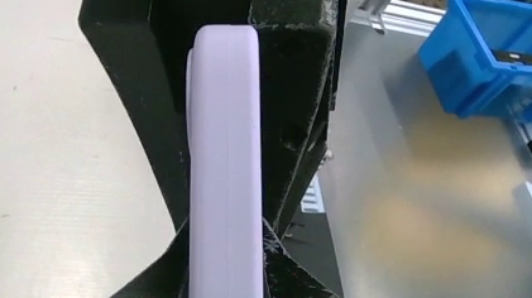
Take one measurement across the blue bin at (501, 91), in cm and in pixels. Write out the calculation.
Actual span ≈ 18.6 cm
Opposite edges: (502, 116), (522, 3)
Span in pixels = sqrt((522 - 502)^2 + (116 - 3)^2) = 115 px
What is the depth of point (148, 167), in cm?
53.5
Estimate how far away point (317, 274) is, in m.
0.519
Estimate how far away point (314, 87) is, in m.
0.139
